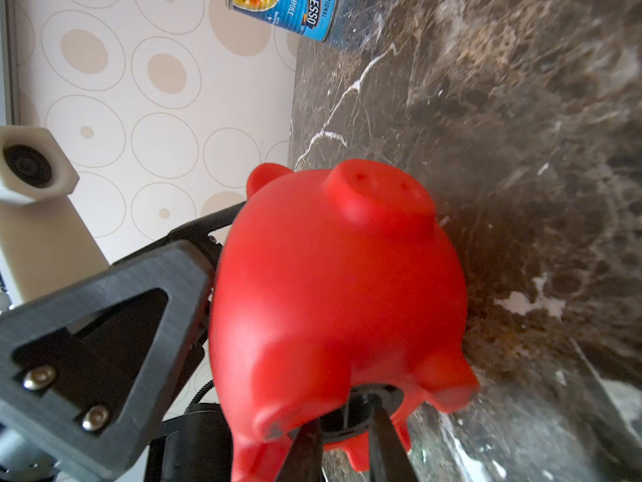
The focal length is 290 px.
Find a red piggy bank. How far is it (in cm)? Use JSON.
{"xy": [337, 328], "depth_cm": 7.6}
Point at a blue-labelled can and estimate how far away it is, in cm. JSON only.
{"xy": [305, 17], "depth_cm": 32.1}
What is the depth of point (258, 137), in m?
0.572
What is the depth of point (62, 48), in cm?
44.5
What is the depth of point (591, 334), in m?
0.083
